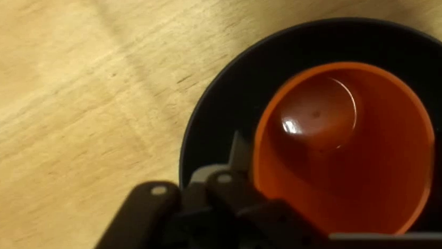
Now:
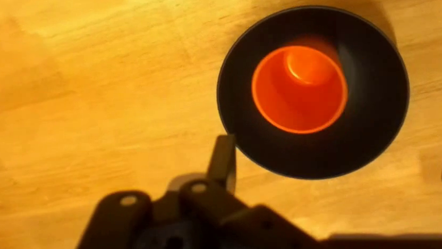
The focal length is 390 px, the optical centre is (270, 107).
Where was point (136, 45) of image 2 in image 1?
[67, 144]
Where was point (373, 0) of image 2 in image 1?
[399, 10]
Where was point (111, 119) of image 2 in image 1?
out of view
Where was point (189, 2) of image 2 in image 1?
[130, 68]
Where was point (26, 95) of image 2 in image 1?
out of view
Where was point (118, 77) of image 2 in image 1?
[50, 195]
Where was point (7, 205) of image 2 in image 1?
out of view
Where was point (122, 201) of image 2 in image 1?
on the gripper
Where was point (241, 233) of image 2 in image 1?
on the gripper
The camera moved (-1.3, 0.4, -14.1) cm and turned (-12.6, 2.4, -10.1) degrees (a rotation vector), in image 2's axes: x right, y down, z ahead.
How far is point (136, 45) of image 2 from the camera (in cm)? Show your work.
Match in image 1: (67, 144)
Lens distortion: small
Corrected for the turn = (67, 144) rotated by (12.6, -2.4, 10.1) degrees = (47, 19)
Disparity in x = 47 - 136 = -89 px
Pixels from centre = 47 - 270 = -223 px
Depth = (focal length × move right - pixels from centre × move ahead) / disparity = (390 × (-1.3) - (-223) × (-14.1)) / (-89) = (-507 - 3144.3) / (-89) = -3651.3 / (-89) = 41.0 cm
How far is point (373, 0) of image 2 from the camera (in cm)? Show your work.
Match in image 1: (399, 10)
Lens distortion: small
Corrected for the turn = (399, 10) rotated by (12.6, -2.4, 10.1) degrees = (414, -60)
Disparity in y = -60 - 0 = -60 px
Pixels from centre = -60 - 107 = -167 px
Depth = (focal length × move down - pixels from centre × move ahead) / disparity = (390 × 0.4 - (-167) × (-14.1)) / (-60) = (156 - 2354.7) / (-60) = -2198.7 / (-60) = 36.6 cm
